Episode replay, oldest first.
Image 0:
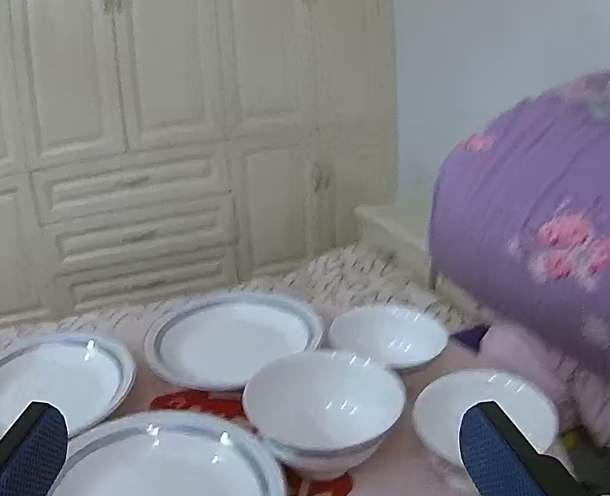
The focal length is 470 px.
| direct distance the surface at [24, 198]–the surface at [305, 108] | 123.6 cm |
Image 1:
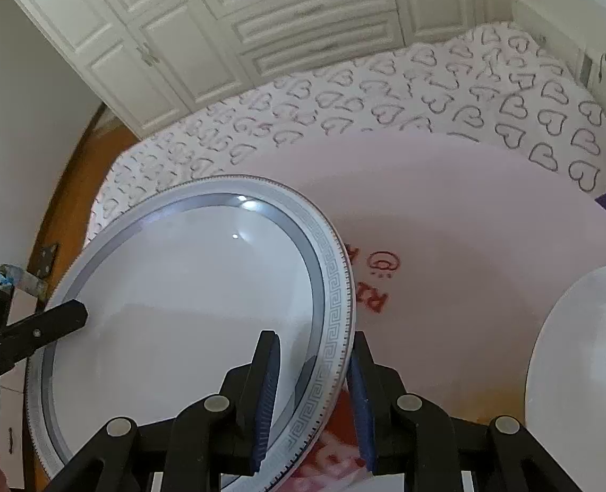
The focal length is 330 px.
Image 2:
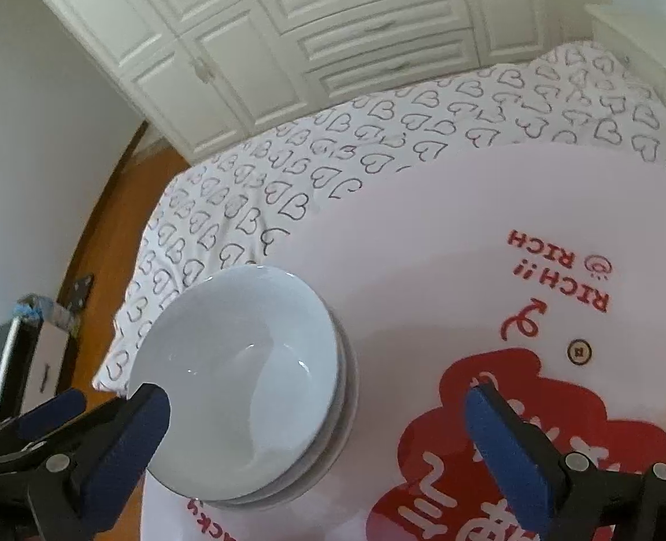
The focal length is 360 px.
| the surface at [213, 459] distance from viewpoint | 16.2 cm |
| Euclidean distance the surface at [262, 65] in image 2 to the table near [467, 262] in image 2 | 156.5 cm |
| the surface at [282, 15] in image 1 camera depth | 124.0 cm |
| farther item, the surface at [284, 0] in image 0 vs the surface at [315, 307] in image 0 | The surface at [284, 0] in image 0 |
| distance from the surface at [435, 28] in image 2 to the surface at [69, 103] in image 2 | 272.9 cm |
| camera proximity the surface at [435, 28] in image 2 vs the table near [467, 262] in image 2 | The table near [467, 262] in image 2 |
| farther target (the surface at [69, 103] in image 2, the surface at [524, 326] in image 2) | The surface at [69, 103] in image 2 |
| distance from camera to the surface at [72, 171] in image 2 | 211.1 cm |
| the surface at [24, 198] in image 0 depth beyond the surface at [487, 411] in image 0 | 154.2 cm |
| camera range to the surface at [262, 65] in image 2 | 142.0 cm |
